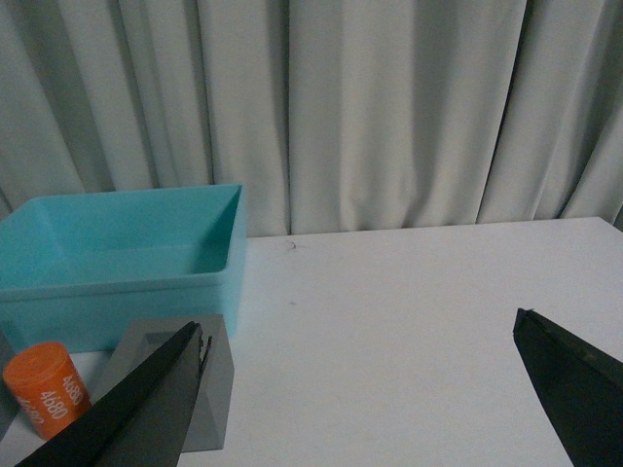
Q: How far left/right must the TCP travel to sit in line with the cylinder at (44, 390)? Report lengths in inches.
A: Left by 9.1 inches
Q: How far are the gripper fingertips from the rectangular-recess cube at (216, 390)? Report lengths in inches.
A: 10.7 inches
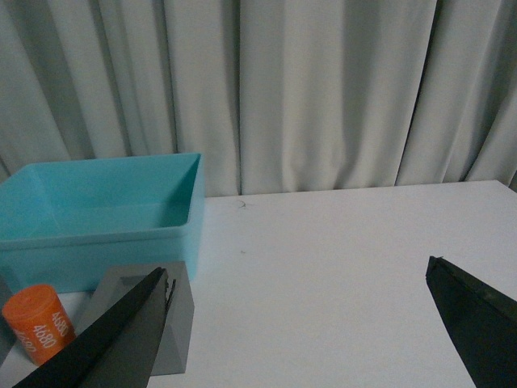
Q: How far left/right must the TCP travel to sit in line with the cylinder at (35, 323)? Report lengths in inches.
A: Left by 9.1 inches
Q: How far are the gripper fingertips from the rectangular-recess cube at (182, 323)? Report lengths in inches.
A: 11.2 inches
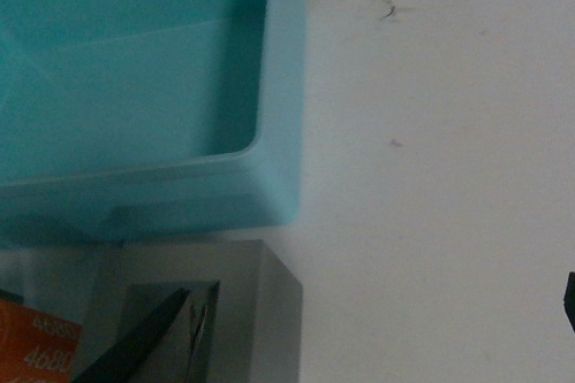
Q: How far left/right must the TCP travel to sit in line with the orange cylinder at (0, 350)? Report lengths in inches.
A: Left by 6.6 inches
